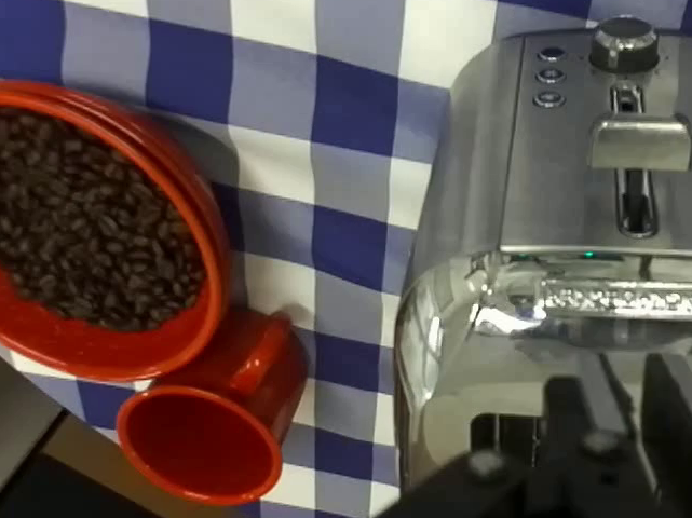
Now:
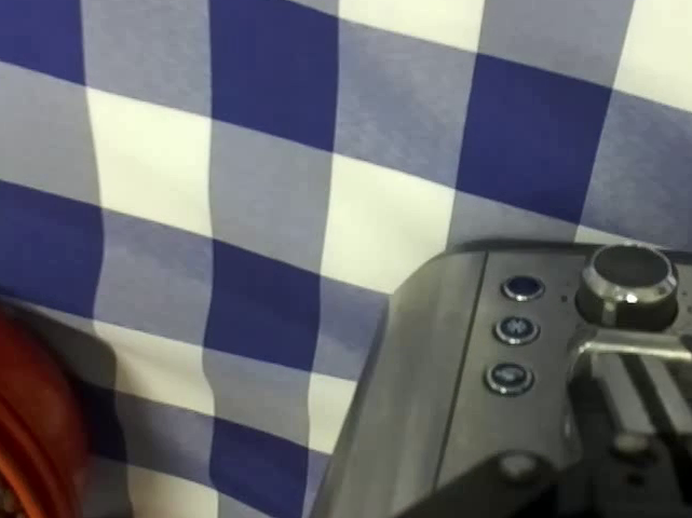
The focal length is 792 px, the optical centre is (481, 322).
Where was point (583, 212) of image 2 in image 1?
[590, 10]
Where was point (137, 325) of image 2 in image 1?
[261, 127]
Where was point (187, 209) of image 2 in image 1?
[298, 32]
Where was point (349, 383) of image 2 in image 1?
[424, 166]
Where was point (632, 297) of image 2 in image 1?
[628, 45]
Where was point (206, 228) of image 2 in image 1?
[312, 46]
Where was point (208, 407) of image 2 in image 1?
[310, 196]
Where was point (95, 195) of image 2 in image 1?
[228, 26]
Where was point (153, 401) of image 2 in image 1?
[268, 195]
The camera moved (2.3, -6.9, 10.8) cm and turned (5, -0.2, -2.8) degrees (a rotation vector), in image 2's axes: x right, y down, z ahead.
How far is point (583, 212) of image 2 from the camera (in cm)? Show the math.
In image 1: (590, 10)
Lens distortion: small
With the camera's turn undone = (590, 10) rotated by (-5, 0.2, 2.8) degrees = (603, 93)
Disparity in y = 93 - 212 = -119 px
Pixels from centre = 93 - 322 = -229 px
Depth = (focal length * move down - pixels from centre * move ahead) / disparity = (792 * (-6.9) - (-229) * 10.8) / (-119) = (-5464.8 - (-2473.2)) / (-119) = -2991.6 / (-119) = 25.1 cm
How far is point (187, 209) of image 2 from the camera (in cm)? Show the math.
In image 1: (298, 32)
Lens distortion: small
With the camera's turn undone = (298, 32) rotated by (-5, 0.2, 2.8) degrees = (318, 100)
Disparity in x = 318 - 187 = 131 px
Pixels from centre = 318 - 481 = -163 px
Depth = (focal length * move right - pixels from centre * move ahead) / disparity = (792 * 2.3 - (-163) * 10.8) / 131 = (1821.6 - (-1760.4)) / 131 = 3582 / 131 = 27.3 cm
